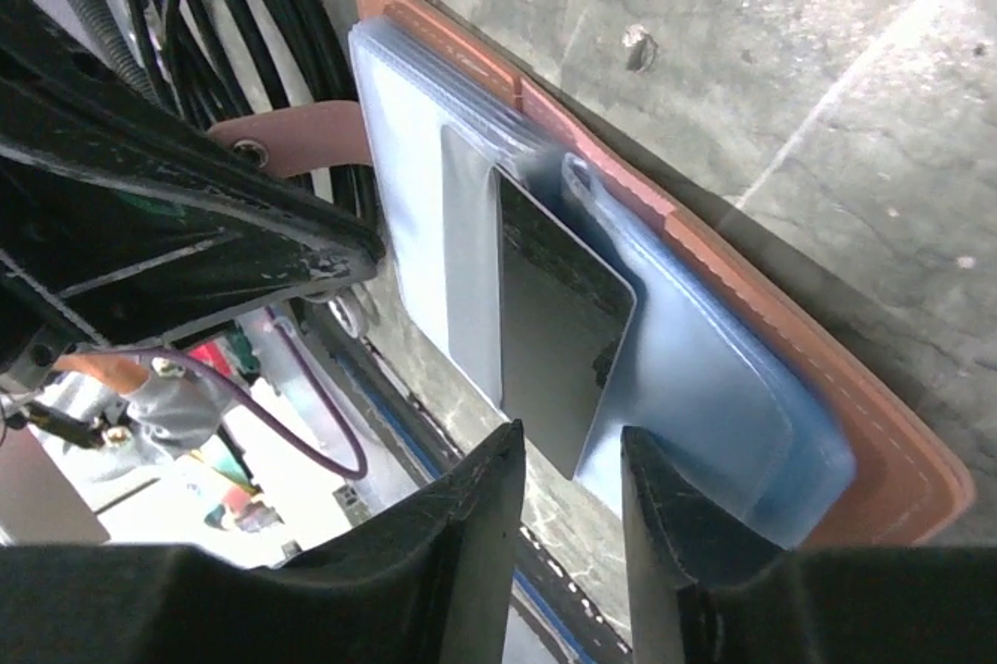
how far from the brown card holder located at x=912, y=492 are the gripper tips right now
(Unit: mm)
76mm.
